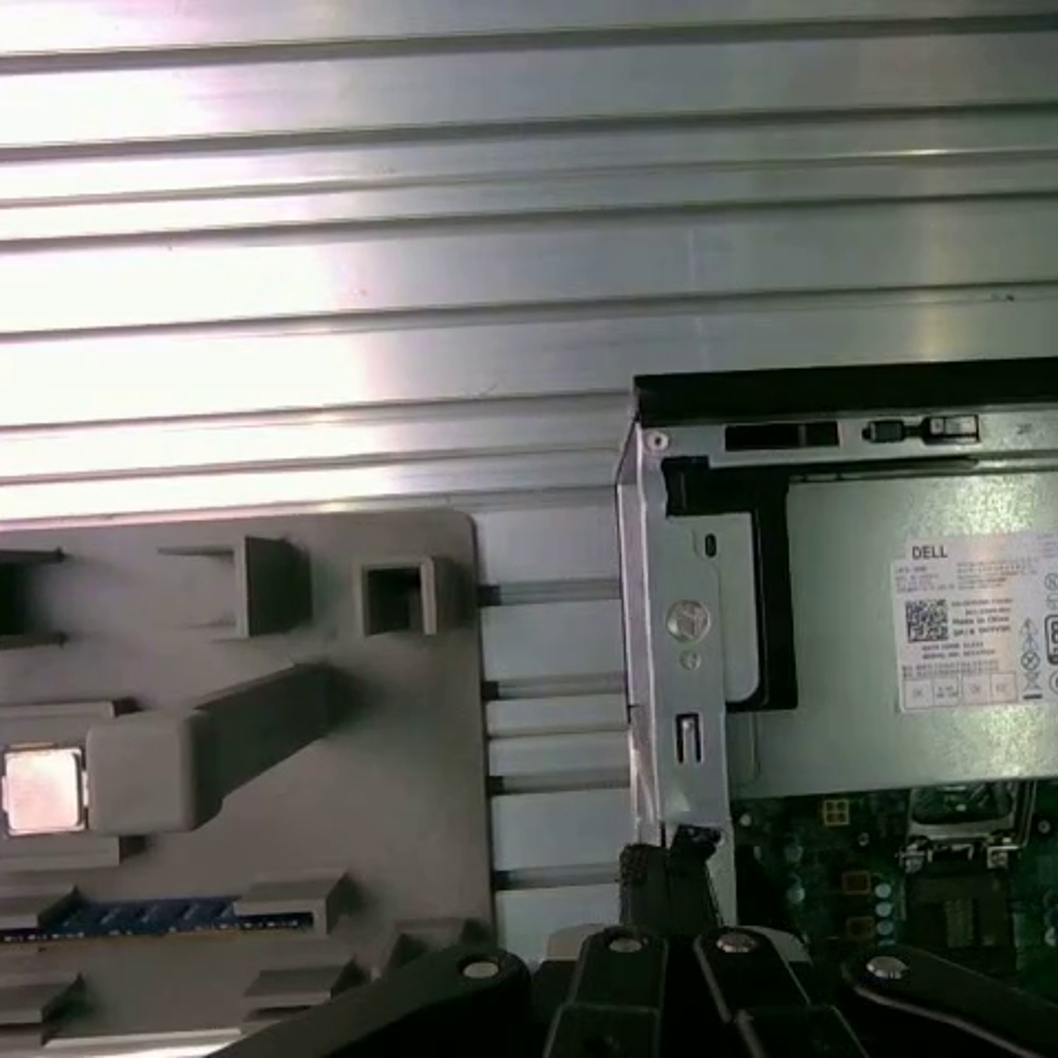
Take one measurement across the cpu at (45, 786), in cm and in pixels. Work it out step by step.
Real size ≈ 3.4 cm
Endpoints: (45, 748), (45, 834)
Size in pixels = 834 - 748 = 86 px
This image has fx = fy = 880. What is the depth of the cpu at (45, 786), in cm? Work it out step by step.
Depth = focal length × real size / size in pixels = 880 × 3.4 / 86 = 34.8 cm
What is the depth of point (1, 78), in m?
0.374
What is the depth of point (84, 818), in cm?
34.6
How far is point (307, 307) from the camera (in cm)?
37.3
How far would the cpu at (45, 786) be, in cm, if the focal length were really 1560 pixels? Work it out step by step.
Depth = focal length × real size / size in pixels = 1560 × 3.4 / 86 = 61.7 cm
